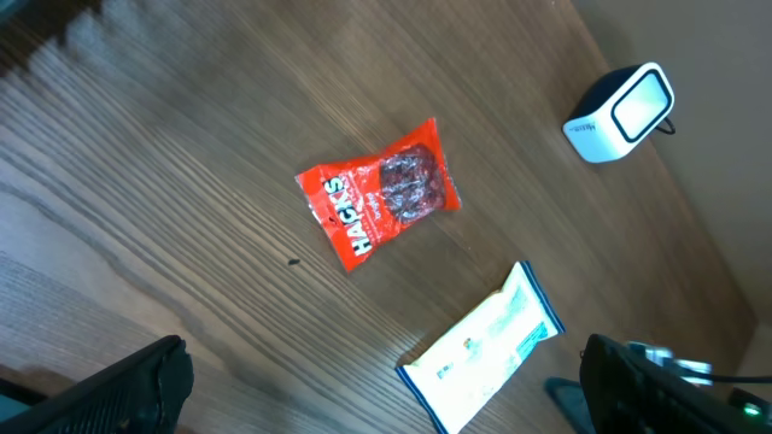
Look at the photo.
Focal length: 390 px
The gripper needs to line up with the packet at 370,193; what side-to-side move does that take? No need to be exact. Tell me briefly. Best guess: 17 mm left.
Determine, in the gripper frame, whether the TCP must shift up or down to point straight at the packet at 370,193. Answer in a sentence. The gripper should go down.
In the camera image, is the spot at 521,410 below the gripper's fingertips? Yes.
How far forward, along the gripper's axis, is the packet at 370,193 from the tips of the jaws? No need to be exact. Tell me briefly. Estimated 308 mm.
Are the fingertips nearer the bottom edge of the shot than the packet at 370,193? Yes.
